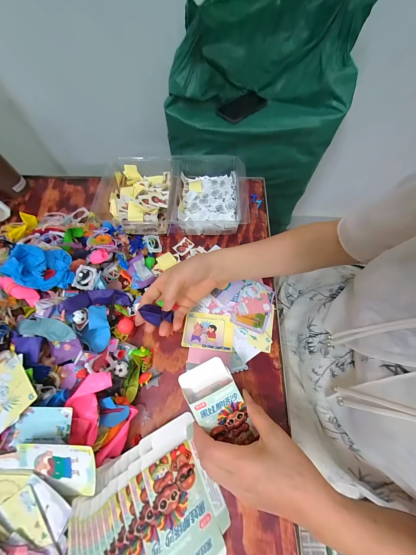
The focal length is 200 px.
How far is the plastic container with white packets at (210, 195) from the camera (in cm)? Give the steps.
Opposite edges: (210, 155), (210, 235)
Real size ≈ 18.8 cm
Size in the image = 235 − 155 = 80 px
Distance from the camera = focal length × real size ÷ size in the image = 200 × 18.8 ÷ 80 = 47.0 cm
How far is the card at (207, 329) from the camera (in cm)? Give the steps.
Opposite edges: (183, 330), (233, 335)
Real size ≈ 8.8 cm
Size in the image = √((233 − 183)² + (335 − 330)²) = 50 px
Distance from the camera = focal length × real size ÷ size in the image = 200 × 8.8 ÷ 50 = 35.2 cm
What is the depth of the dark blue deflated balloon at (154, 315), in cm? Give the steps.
Opposite edges: (139, 309), (172, 322)
Real size ≈ 5.7 cm
Size in the image = √((172 − 139)² + (322 − 309)²) = 35 px
Distance from the camera = focal length × real size ÷ size in the image = 200 × 5.7 ÷ 35 = 32.6 cm
